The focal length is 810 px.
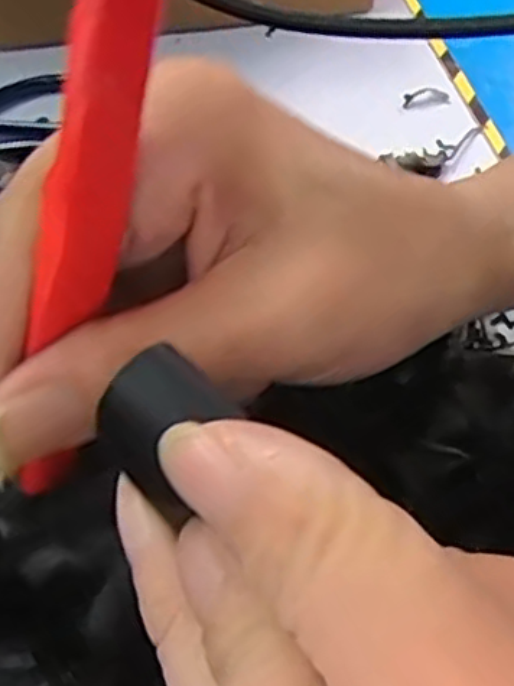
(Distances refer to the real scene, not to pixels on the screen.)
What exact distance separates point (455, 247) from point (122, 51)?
0.07 meters

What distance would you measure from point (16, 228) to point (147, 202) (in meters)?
0.02

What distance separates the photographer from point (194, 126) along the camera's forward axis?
0.472 feet

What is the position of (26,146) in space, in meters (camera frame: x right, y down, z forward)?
(-0.092, -0.080, 0.357)

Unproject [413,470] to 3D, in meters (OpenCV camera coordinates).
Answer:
(0.037, 0.030, 0.185)

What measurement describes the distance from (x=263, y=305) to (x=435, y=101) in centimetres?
26.5

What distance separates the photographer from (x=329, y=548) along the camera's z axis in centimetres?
7.7

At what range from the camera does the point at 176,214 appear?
147mm

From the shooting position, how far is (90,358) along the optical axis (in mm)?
141

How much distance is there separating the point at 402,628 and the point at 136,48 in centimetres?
9.6

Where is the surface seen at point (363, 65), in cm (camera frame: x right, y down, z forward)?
(6.5, -16.4, 48.6)

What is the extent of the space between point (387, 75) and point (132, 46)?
40.5cm

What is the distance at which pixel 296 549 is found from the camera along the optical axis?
79mm

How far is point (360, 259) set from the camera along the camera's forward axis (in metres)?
0.15

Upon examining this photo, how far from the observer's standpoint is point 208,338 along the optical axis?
143 millimetres

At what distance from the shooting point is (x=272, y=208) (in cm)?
15.5

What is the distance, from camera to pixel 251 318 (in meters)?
0.14

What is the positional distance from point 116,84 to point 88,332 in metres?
0.04
